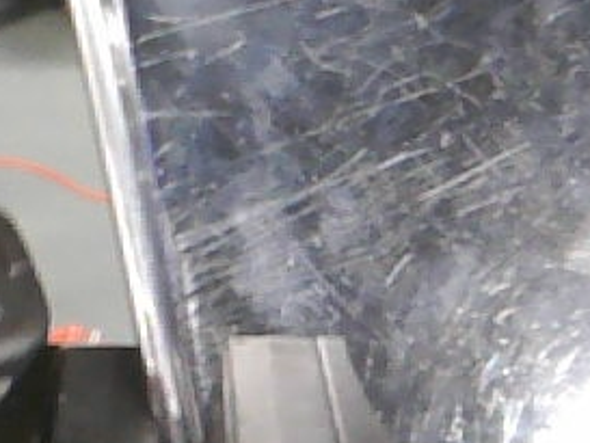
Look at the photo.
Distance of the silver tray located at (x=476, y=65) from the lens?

~18.7 cm

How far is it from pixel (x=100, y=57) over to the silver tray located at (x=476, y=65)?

~7.9 cm

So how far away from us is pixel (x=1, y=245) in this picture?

~125.4 cm

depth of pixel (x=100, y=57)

~13.1 cm

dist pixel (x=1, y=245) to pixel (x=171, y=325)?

~117.2 cm

